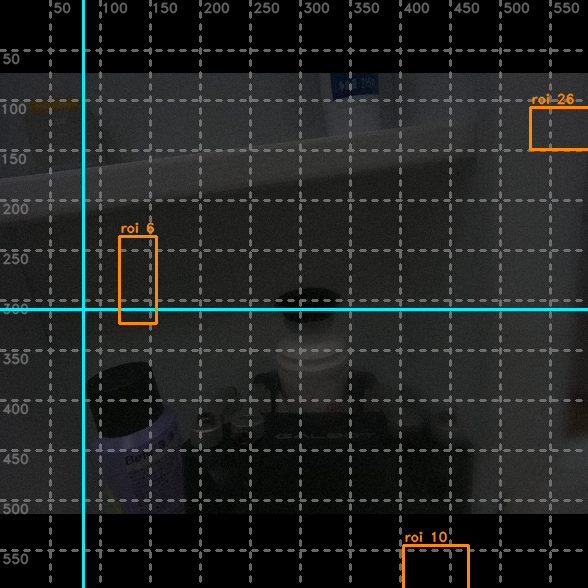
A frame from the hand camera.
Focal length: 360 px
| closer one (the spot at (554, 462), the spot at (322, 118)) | The spot at (554, 462). |
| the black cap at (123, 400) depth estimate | 7 in. |
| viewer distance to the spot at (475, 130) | 7 in. |
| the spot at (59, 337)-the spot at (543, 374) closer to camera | The spot at (543, 374). |
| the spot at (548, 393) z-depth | 8 in. |
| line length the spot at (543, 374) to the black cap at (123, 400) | 9 in. |
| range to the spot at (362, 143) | 7 in. |
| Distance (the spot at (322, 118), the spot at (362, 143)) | 4 in. |
